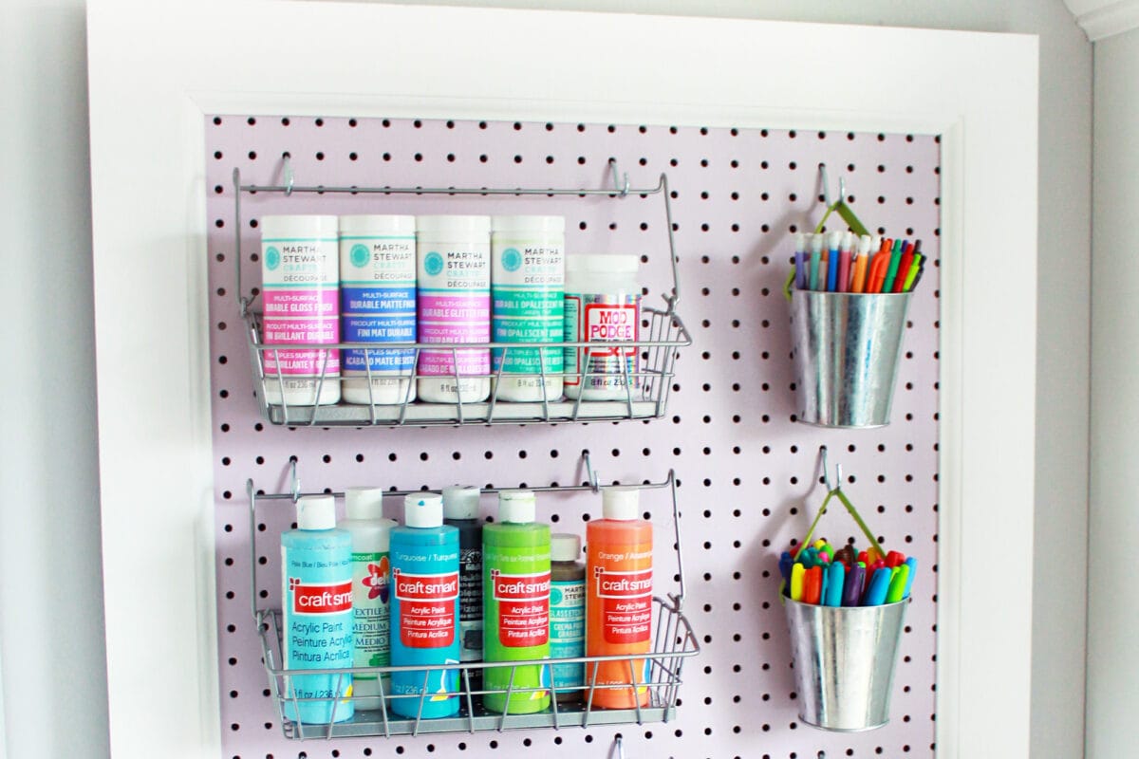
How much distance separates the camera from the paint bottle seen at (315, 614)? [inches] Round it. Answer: 45 in
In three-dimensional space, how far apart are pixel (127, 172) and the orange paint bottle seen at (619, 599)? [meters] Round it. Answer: 0.49 m
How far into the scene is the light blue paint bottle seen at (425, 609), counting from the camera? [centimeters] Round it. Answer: 114 cm
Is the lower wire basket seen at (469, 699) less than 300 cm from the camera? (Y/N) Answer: Y
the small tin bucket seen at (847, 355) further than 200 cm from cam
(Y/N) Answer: N
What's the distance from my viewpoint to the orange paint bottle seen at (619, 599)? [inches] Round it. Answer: 46 in
